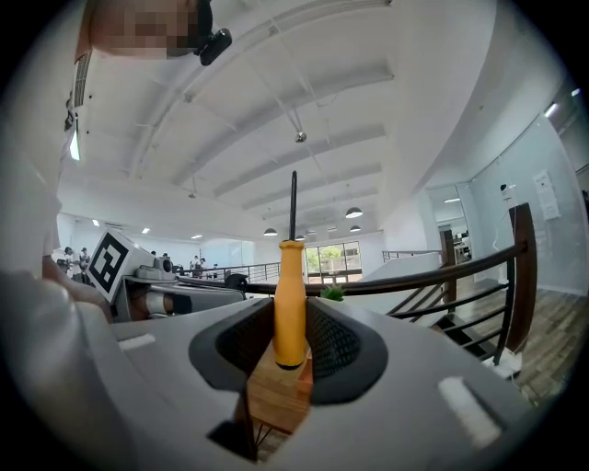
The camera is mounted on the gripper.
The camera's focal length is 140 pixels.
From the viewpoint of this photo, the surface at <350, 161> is 12.1 feet away.
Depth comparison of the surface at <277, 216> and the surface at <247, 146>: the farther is the surface at <277, 216>.
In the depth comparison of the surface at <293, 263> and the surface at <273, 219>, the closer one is the surface at <293, 263>.
